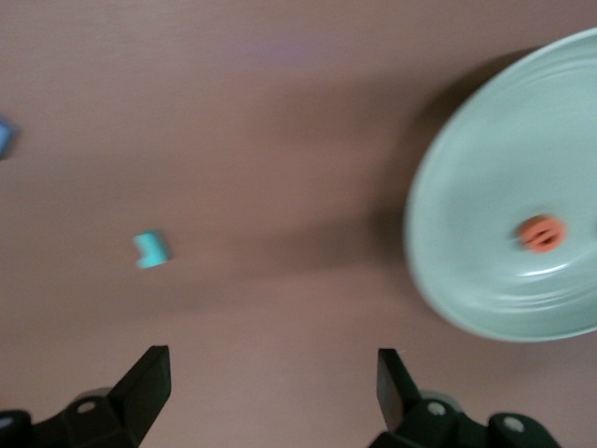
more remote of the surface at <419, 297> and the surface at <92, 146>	the surface at <419, 297>
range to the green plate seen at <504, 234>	242 millimetres
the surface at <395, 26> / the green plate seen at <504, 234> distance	151 millimetres
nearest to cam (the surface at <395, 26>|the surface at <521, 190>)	the surface at <395, 26>
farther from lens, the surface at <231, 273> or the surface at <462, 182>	the surface at <231, 273>
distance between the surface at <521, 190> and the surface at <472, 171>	37 millimetres
